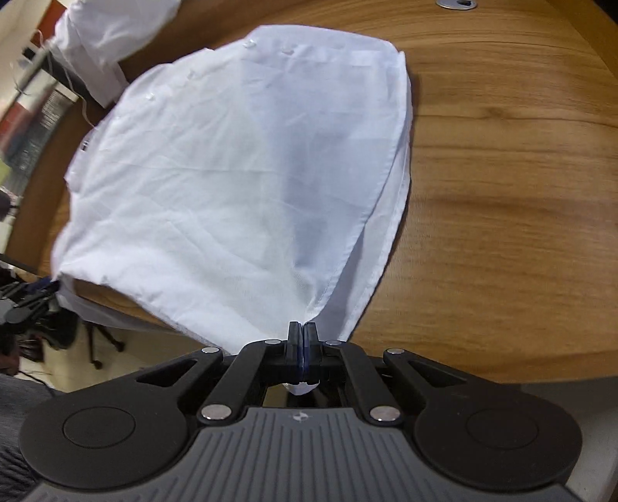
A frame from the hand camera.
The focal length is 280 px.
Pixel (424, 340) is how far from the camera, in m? Pixel (424, 340) sits about 0.157 m away.
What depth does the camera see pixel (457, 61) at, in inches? Estimated at 8.2 in.
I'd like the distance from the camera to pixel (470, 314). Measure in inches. Close to 5.9 in.
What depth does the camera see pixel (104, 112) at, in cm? The camera is 69.9 cm from pixel (104, 112).
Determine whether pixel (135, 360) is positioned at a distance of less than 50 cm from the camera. no
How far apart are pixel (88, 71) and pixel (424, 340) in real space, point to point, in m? Around 0.911 m.
